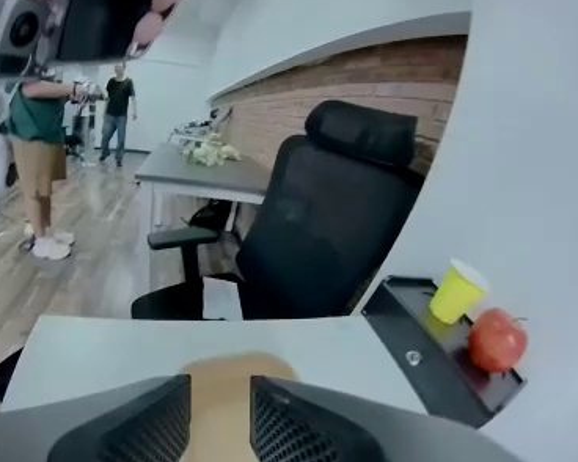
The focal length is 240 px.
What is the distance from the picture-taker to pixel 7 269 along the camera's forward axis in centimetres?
81.0

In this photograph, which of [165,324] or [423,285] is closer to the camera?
[165,324]

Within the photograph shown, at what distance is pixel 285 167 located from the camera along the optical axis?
33.77 inches

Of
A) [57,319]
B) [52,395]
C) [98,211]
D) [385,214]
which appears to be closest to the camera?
[52,395]

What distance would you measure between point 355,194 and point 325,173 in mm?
121

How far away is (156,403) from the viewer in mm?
59

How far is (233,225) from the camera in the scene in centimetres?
239.6

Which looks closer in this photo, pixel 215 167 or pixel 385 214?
pixel 385 214

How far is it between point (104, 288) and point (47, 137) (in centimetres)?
97.1

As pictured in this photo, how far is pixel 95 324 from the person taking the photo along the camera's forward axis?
191 mm

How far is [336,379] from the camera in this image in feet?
0.84

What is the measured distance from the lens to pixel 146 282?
956 millimetres

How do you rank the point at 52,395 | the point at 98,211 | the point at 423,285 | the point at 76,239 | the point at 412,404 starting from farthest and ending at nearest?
the point at 98,211 → the point at 76,239 → the point at 423,285 → the point at 412,404 → the point at 52,395

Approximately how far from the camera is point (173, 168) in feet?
3.18

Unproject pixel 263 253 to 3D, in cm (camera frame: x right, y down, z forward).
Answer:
(-9.1, 8.2, 85.4)

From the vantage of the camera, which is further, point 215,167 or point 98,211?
point 98,211

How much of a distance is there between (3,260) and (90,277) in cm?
71.6

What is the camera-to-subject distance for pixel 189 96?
4420 millimetres

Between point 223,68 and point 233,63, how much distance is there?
58.9cm

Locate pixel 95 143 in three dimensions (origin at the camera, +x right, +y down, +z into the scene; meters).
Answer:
(-3.382, -1.747, 3.290)

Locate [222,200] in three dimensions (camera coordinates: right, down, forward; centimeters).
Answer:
(-65.9, -32.1, 232.7)

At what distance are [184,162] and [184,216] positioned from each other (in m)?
1.34

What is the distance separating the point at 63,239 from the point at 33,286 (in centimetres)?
50.5
